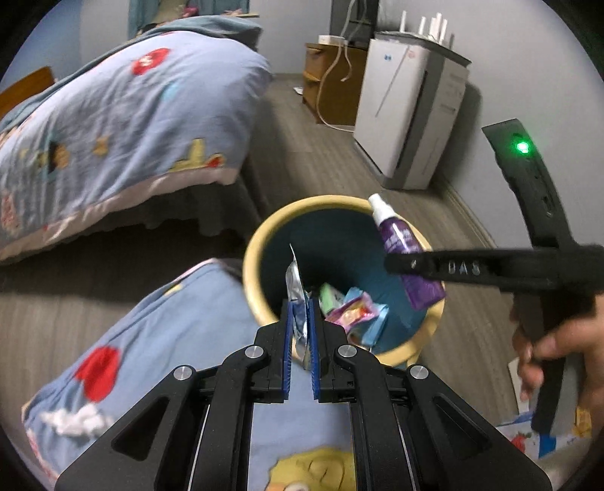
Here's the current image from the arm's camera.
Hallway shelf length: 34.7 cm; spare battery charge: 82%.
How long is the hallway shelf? The hallway shelf is 34.7 cm long.
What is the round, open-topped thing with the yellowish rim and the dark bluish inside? It is a bin-like container with a few colourful wrappers in it.
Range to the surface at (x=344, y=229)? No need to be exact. 38 cm
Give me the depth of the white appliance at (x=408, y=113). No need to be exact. 61 cm
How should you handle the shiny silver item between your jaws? Grip it just firmly enough that it doesn't slip, and let go only once it is where you want it.
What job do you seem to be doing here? Putting items into a container
